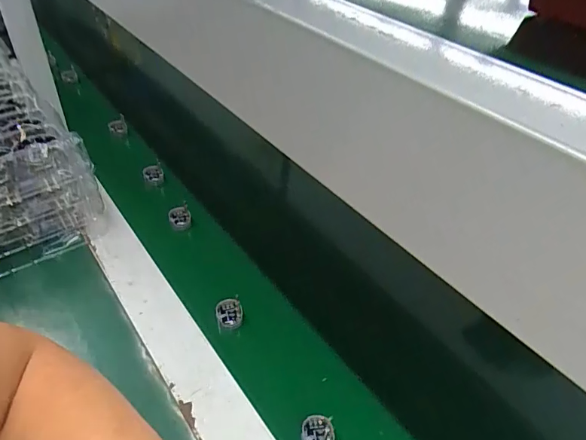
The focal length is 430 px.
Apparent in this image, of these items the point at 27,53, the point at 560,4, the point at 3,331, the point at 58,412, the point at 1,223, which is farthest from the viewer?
the point at 27,53

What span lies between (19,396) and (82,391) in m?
0.036

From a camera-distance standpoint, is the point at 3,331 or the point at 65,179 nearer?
the point at 3,331

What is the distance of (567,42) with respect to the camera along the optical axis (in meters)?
0.425

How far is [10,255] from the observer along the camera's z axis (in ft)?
1.437

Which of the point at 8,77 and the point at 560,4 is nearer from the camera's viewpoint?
the point at 560,4

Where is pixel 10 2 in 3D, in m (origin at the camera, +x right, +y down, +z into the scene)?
(-0.320, -0.247, 0.493)

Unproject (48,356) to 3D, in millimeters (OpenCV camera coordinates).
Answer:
(-174, 97, 309)

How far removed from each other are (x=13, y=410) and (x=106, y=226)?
0.823 ft

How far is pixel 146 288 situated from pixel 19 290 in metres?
0.130

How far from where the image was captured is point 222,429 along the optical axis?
1.126 feet

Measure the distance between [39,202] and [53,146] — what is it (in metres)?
0.066

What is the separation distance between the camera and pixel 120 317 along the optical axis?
0.420 m

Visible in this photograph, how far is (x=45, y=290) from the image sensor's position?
0.445 meters

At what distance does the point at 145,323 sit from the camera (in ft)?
1.350

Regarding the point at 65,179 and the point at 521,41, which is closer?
the point at 521,41

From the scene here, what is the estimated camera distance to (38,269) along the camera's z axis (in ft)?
1.510

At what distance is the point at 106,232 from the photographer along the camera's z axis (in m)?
0.497

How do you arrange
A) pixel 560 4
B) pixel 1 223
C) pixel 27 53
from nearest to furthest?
1. pixel 560 4
2. pixel 1 223
3. pixel 27 53

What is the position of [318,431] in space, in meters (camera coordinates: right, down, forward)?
(0.020, 0.169, 0.346)

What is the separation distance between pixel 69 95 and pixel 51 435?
71.9 centimetres

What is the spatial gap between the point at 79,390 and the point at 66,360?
0.111ft

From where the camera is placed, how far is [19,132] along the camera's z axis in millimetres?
453
